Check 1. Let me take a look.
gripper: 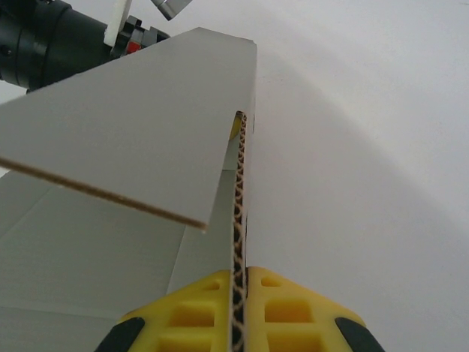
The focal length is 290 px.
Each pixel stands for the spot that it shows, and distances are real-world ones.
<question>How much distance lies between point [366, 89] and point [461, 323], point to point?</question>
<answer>That's roughly 20.5 cm.</answer>
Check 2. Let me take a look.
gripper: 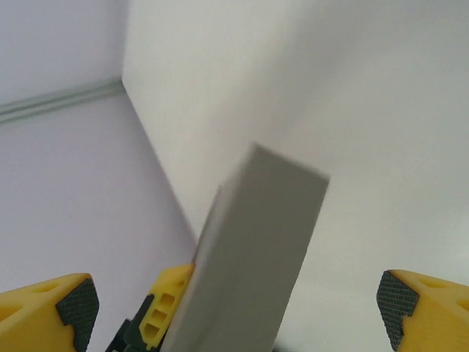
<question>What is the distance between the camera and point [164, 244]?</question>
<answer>72.9 cm from the camera.</answer>
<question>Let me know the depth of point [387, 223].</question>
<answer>Around 24.0 cm.</answer>
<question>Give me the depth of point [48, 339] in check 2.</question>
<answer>Its depth is about 7.2 cm.</answer>
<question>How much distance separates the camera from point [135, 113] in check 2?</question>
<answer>80.8 cm, roughly.</answer>
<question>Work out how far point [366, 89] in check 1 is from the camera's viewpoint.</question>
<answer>It's 28.4 cm away.</answer>
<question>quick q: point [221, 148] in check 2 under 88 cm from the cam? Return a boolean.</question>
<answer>true</answer>
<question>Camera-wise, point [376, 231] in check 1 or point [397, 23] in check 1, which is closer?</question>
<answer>Point [376, 231] in check 1 sits closer.</answer>
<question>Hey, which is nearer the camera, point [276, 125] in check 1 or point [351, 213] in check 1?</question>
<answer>Point [351, 213] in check 1 is in front.</answer>
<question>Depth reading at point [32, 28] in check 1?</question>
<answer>It's roughly 18.6 cm from the lens.</answer>
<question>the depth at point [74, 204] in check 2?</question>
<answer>The depth is 68.8 cm.</answer>
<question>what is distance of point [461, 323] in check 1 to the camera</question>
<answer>Roughly 19.0 cm.</answer>
